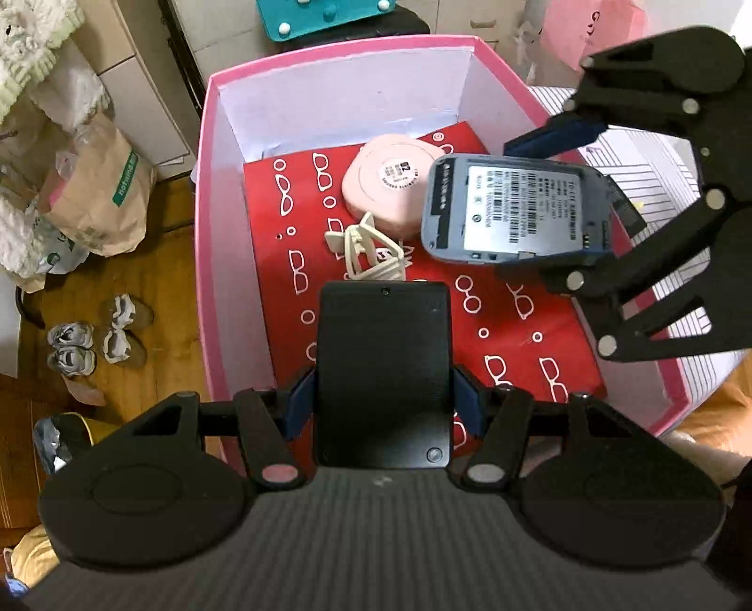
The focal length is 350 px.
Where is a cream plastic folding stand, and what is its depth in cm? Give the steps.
Pixel: (371, 251)
Edge pixels: (345, 265), (395, 242)
Apparent size = √((395 - 345)² + (265 - 242)²) = 55 px
Real size ≈ 3.2 cm
Distance from the camera = focal length × real size / apparent size = 350 × 3.2 / 55 = 20.4 cm
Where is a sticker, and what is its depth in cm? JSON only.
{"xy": [392, 182], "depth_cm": 23.4}
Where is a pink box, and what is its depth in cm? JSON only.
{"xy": [206, 234], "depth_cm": 14.9}
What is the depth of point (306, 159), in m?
0.26
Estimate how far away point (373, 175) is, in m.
0.24
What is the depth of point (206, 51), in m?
0.66
